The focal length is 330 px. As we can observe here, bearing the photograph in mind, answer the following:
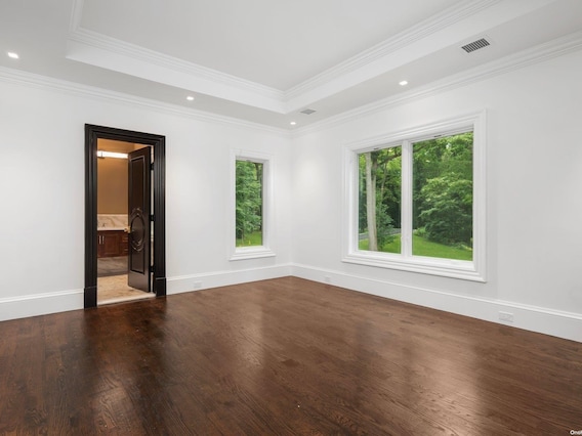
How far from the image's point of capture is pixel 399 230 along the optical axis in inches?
202

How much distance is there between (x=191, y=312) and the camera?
413cm

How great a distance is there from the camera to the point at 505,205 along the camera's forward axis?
12.7 feet

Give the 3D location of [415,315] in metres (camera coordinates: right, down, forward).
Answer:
(1.55, 1.22, 4.13)

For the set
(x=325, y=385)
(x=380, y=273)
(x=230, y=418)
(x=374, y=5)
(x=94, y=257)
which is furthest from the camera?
(x=380, y=273)

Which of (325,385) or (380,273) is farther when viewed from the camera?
(380,273)

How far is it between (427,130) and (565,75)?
4.86ft

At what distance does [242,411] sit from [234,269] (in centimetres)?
391

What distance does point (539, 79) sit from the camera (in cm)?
364

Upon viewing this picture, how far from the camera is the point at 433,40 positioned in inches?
144

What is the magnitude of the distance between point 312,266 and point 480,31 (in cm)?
439

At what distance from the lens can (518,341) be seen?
3323 mm

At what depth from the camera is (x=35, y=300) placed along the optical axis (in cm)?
395

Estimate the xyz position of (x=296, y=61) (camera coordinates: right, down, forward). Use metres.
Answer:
(0.07, -2.15, 4.47)

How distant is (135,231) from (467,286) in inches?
198

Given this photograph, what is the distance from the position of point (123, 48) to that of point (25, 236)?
2634 millimetres

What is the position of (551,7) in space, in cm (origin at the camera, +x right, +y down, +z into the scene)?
(226, -183, 292)

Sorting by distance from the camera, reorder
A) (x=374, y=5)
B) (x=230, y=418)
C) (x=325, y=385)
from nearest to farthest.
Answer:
(x=230, y=418), (x=325, y=385), (x=374, y=5)

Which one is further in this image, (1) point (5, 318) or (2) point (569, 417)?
(1) point (5, 318)

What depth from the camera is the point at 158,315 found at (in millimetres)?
3994

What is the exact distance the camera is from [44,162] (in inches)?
160

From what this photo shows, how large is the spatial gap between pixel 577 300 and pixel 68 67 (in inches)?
242

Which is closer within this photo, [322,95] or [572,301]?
[572,301]
